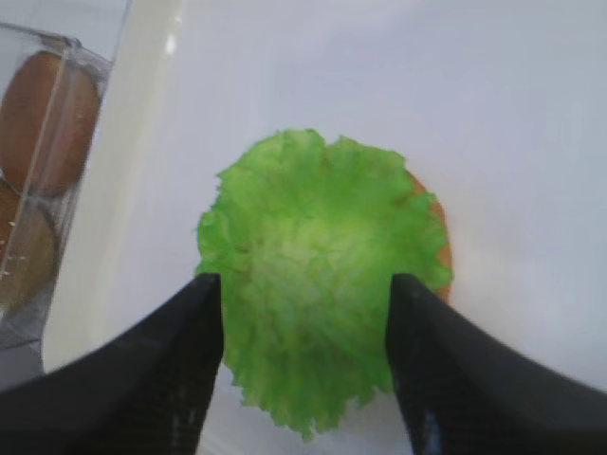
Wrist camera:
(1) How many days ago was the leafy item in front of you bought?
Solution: I can't tell from the photo when it was bought.
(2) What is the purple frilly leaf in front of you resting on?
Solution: The frilly leaf is green, not purple, and it rests on something round and brownish.
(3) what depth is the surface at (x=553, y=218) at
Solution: around 16.1 cm
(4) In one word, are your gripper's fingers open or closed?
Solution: Open
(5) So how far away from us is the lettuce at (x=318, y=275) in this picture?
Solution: around 15.4 cm
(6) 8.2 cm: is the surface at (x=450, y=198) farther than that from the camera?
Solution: yes
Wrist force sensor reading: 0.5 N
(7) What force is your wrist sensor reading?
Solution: 0.5 N
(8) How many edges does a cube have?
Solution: A cube has 12 edges.
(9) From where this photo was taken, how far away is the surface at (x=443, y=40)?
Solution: around 18.8 cm
